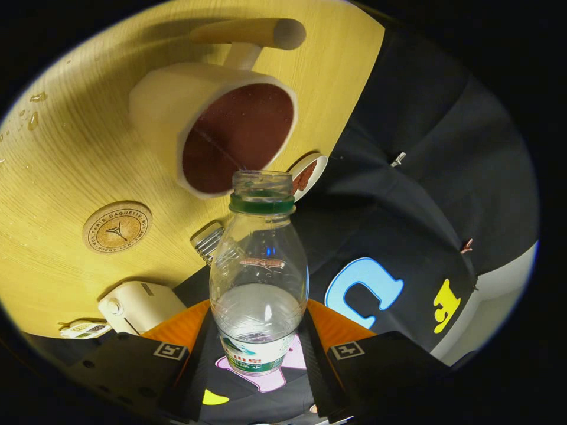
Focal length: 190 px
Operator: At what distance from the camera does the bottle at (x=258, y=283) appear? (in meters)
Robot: 0.090 m, roughly.
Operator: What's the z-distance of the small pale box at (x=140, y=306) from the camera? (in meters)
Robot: Somewhere near 0.213 m.
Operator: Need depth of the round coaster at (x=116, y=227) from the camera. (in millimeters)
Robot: Its depth is about 170 mm.
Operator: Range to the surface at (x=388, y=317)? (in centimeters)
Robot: Roughly 58.5 cm from the viewpoint.
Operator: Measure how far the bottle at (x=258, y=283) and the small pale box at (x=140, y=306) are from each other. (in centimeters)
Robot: The distance is about 28.2 cm.
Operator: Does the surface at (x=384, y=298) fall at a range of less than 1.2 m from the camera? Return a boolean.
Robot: true
